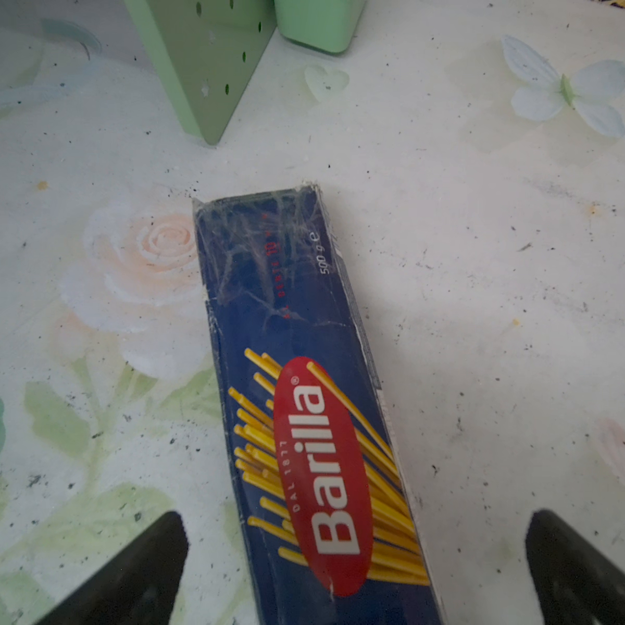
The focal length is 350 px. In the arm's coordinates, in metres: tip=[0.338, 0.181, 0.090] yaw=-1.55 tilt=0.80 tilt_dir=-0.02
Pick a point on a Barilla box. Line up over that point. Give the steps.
Barilla box: at (333, 545)
Spot straight below the gripper: (347, 509)
Gap right in the picture ≈ -0.005 m
Gap up in the picture ≈ -0.012 m
Picture right, in the arm's axes = (cos(yaw), sin(yaw)) = (cos(-1.55), sin(-1.55)) = (0.021, -1.000)
Picture up, in the arm's axes = (-sin(yaw), cos(yaw)) = (1.000, 0.021)
Move = gap right · picture right + gap up · picture up = -0.005 · (0.021, -1.000) + (-0.012) · (1.000, 0.021) = (-0.012, 0.005) m
Target = tip + move = (0.338, 0.181) + (-0.012, 0.005) = (0.326, 0.186) m
Distance to move = √((-0.012)² + 0.005²) = 0.013 m
Lined up before the move (within 0.02 m)? 0.013 < 0.02, so yes
